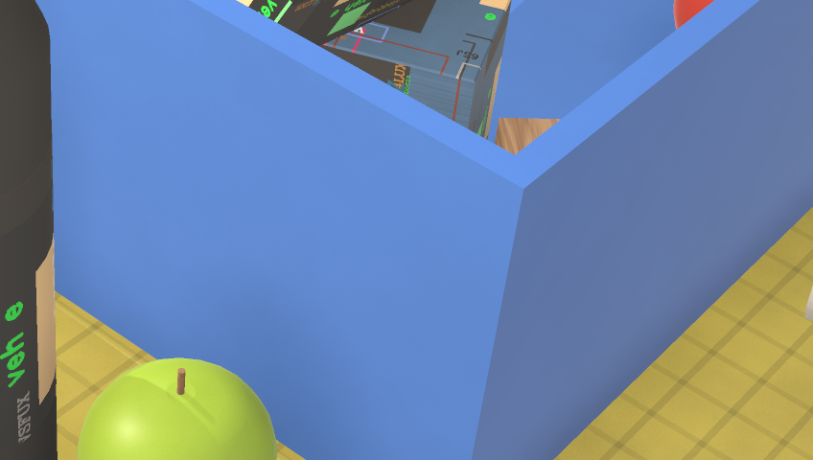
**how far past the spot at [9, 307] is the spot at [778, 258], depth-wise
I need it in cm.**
22.1

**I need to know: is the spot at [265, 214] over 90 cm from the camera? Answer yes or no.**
no

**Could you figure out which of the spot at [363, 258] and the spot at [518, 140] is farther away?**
spot at [518, 140]

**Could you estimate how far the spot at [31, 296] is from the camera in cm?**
60.1

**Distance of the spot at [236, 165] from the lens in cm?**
64.0

